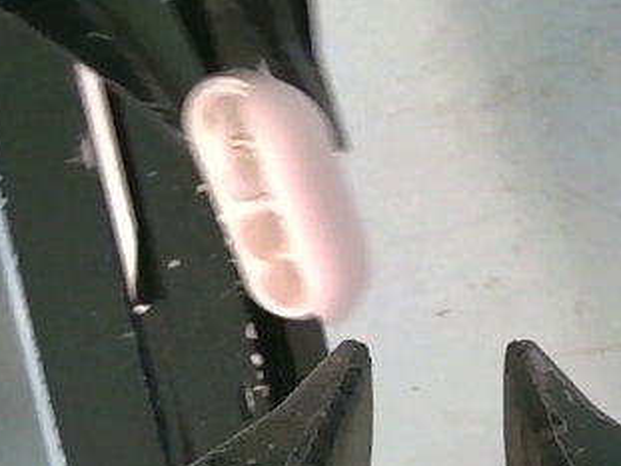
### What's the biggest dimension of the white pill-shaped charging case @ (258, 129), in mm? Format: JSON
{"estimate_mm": 66}

